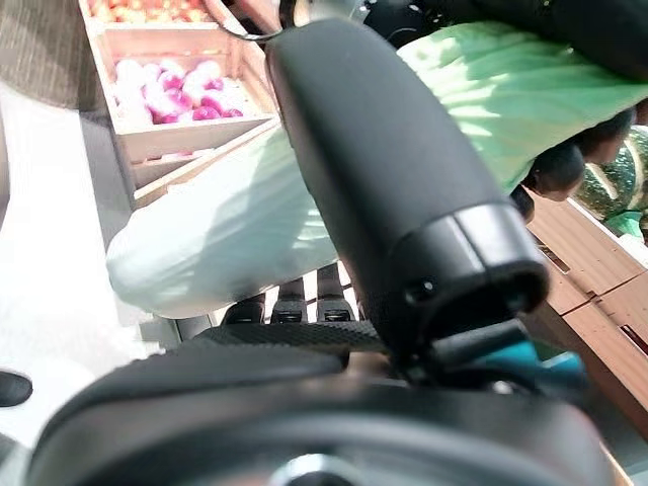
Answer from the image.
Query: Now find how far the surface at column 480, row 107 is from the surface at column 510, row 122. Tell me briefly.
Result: Straight line: 1.0 cm.
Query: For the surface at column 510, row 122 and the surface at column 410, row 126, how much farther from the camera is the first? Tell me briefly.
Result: 3.6 cm more distance.
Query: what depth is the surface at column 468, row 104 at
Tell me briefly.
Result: Estimated at 10.0 cm.
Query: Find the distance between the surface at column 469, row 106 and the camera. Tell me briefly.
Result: Maybe 9.9 cm.
